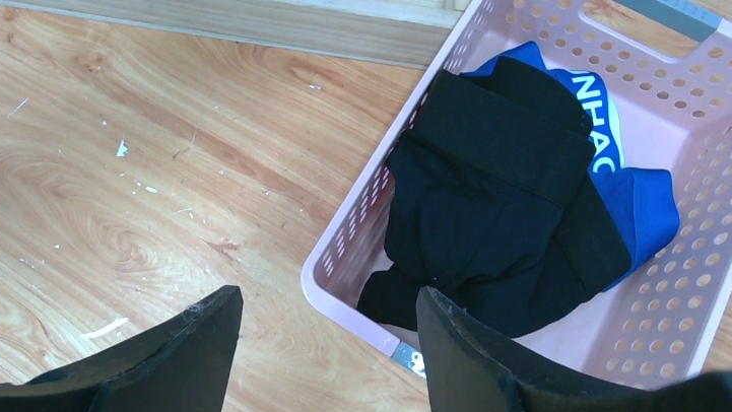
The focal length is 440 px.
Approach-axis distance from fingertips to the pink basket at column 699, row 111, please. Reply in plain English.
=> The forward offset of the pink basket from the gripper's fingertips along the gripper's axis is 20.8 cm.
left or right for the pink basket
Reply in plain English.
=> To center on the pink basket, the arm must translate right.
